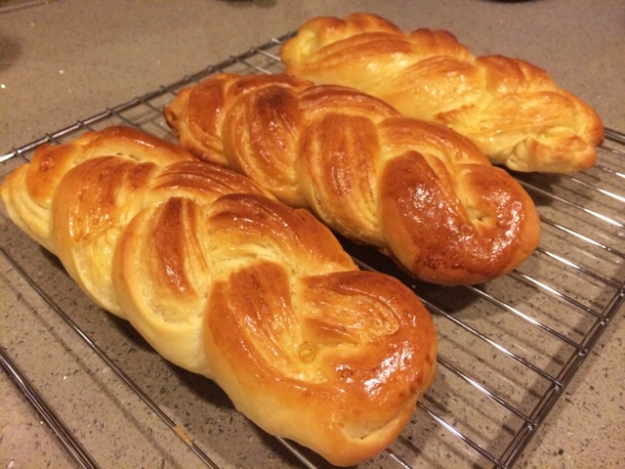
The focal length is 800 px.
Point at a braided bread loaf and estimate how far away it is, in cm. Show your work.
Position in the image: (364, 171)
Edges: (180, 92), (534, 247)
Size in the image = √((534 - 180)² + (247 - 92)²) = 386 px
True size ≈ 19.0 cm
Distance from the camera = focal length · true size / size in the image = 800 · 19.0 / 386 = 39.4 cm
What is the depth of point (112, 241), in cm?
36.1
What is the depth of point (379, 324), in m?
0.33
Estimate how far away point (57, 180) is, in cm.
38.4
